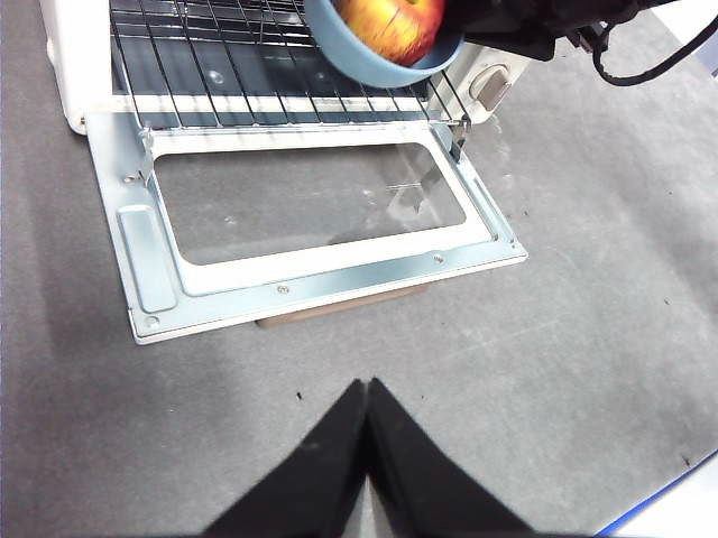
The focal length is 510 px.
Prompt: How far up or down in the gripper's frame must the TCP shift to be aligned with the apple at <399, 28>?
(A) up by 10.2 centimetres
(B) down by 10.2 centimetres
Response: (A)

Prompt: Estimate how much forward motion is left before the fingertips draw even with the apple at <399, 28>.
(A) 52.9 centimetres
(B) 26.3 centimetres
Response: (B)

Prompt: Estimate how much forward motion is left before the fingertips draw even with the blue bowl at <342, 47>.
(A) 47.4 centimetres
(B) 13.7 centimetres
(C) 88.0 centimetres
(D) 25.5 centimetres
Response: (D)

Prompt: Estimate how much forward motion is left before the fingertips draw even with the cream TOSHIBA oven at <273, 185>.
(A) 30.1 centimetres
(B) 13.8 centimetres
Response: (A)

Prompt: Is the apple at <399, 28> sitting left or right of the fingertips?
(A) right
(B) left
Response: (A)

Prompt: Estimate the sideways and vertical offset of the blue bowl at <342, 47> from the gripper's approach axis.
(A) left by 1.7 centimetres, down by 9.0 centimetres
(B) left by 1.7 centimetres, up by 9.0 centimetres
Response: (B)

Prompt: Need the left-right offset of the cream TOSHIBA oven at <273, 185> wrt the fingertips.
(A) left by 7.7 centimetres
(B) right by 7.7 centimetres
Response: (A)

